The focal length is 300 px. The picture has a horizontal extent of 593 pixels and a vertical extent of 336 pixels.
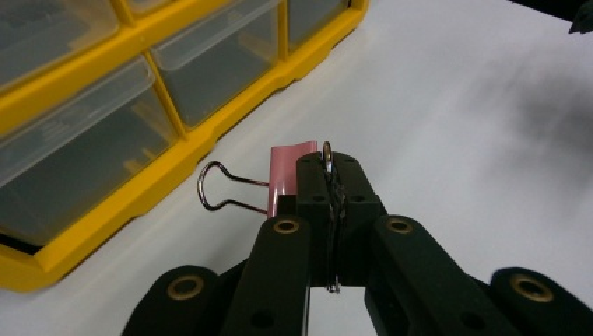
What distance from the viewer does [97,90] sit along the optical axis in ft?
0.51

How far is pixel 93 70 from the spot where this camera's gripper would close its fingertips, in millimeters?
128

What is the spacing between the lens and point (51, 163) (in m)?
0.17

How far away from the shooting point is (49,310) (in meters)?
0.19

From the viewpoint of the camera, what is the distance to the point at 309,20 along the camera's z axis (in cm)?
28.8

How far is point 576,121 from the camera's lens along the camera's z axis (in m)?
0.29

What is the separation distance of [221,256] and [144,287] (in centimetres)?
5.3

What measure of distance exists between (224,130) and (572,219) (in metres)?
0.29

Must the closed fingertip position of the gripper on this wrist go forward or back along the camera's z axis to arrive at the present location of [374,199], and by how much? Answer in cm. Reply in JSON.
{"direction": "back", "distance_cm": 3.3}

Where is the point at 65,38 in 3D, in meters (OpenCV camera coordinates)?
(-0.104, -0.059, 0.136)

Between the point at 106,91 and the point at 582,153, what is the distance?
0.37m

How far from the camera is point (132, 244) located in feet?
0.71

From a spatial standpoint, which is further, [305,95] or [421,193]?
[305,95]

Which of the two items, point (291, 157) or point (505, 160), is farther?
point (505, 160)

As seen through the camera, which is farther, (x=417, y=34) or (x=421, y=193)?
(x=417, y=34)

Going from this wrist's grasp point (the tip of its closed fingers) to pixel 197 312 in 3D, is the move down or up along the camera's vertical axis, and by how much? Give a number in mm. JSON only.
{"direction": "down", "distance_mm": 18}

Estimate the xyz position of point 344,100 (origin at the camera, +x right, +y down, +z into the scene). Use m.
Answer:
(0.047, -0.067, 0.298)

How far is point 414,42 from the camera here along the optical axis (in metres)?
0.35

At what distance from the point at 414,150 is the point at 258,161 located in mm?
137

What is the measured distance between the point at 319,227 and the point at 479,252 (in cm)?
19.4

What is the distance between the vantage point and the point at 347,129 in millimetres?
278

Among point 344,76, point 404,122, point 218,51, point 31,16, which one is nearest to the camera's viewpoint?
point 31,16

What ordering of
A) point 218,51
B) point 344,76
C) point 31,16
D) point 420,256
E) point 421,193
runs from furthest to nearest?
point 344,76, point 421,193, point 218,51, point 31,16, point 420,256

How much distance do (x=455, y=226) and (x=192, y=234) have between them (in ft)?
0.65

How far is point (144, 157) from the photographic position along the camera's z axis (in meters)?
0.22

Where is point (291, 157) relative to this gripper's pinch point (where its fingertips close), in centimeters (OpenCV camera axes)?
(-1.1, -1.2, 1.0)

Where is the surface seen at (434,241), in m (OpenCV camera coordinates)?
(0.031, 0.017, 0.069)
